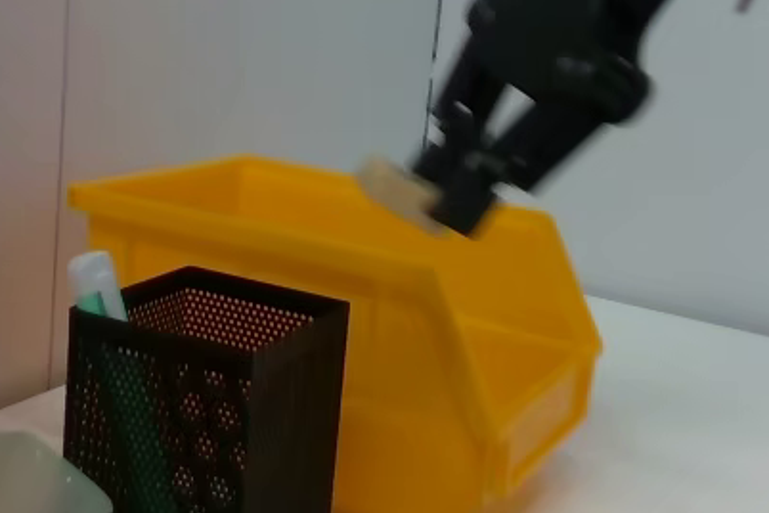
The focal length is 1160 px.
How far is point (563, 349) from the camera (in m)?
0.560
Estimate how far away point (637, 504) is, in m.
0.541
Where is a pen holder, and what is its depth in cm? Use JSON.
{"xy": [201, 420], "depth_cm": 37.6}
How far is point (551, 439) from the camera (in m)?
0.522
